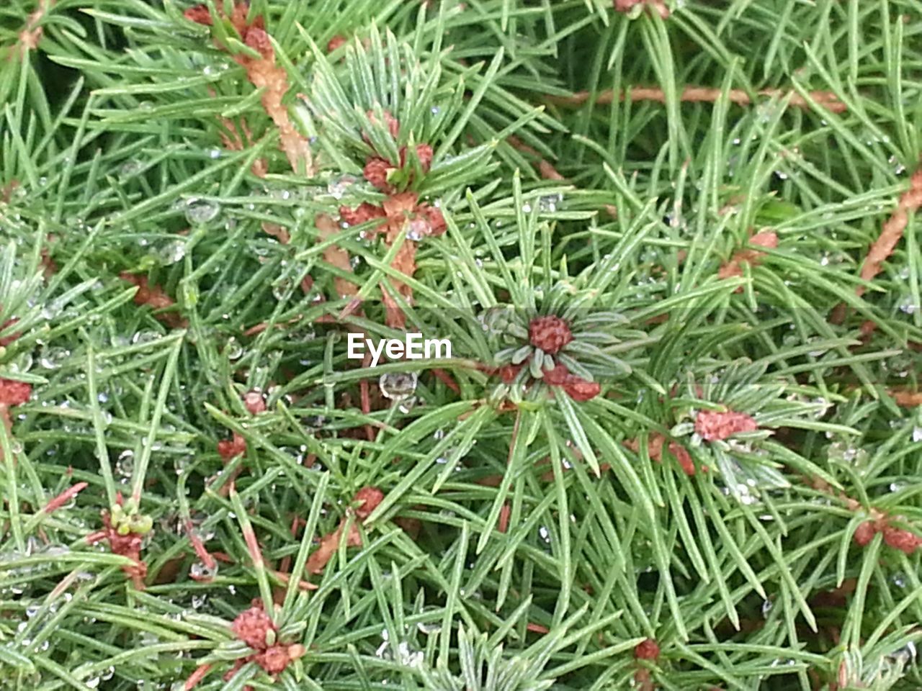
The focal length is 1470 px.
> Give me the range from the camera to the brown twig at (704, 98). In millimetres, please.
Approximately 134 millimetres.
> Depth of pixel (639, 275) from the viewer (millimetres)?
Approximately 120 millimetres.
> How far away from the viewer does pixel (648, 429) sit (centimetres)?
Approximately 10.8 centimetres.
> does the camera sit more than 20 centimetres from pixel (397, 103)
Nope.
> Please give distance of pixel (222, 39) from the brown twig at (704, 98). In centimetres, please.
Approximately 4.8 centimetres.
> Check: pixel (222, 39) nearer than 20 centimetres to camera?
Yep.
